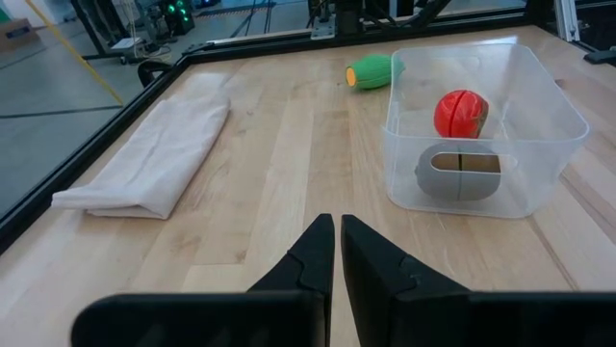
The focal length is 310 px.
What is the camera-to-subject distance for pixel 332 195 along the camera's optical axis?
308mm

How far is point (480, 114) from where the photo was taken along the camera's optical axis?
31.1 centimetres

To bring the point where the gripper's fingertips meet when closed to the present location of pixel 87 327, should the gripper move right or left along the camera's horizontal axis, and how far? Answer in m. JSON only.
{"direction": "left", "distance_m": 0.036}

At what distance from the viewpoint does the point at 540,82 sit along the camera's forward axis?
10.98 inches

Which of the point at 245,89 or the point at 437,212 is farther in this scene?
the point at 245,89

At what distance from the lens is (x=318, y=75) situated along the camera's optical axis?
0.543 m

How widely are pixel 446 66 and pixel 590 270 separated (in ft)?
0.845

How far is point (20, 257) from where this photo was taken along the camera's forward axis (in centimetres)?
29.8

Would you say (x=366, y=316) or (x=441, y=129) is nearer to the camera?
(x=366, y=316)

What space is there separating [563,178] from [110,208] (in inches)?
17.25

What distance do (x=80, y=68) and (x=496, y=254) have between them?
479.9 centimetres

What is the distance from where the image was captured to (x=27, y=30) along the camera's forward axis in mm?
4893

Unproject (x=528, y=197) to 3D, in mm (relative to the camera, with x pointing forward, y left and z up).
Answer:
(236, -166, -15)

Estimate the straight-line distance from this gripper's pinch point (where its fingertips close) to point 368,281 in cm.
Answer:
3.6

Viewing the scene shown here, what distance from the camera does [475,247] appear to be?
0.240 metres

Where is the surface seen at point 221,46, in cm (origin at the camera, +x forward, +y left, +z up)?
(71.1, 20.3, 29.8)

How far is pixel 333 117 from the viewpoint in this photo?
16.77 inches

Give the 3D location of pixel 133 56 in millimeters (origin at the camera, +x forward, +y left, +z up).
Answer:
(3499, 2007, 1363)

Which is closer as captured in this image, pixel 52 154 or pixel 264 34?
pixel 264 34

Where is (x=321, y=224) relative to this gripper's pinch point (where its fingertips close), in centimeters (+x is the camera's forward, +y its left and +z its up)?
(-1.3, 0.7, 0.4)

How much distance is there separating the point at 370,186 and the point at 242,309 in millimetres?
283

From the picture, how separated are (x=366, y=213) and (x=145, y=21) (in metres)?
4.245

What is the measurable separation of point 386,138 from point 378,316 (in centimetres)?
19.0

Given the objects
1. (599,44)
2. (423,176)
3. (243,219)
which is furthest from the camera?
(599,44)

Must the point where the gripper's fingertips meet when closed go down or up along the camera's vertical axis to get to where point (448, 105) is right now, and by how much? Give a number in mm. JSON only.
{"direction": "up", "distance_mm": 92}

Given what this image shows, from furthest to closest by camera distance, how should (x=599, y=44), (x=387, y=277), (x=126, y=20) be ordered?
(x=126, y=20)
(x=599, y=44)
(x=387, y=277)

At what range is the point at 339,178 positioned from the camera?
0.326m
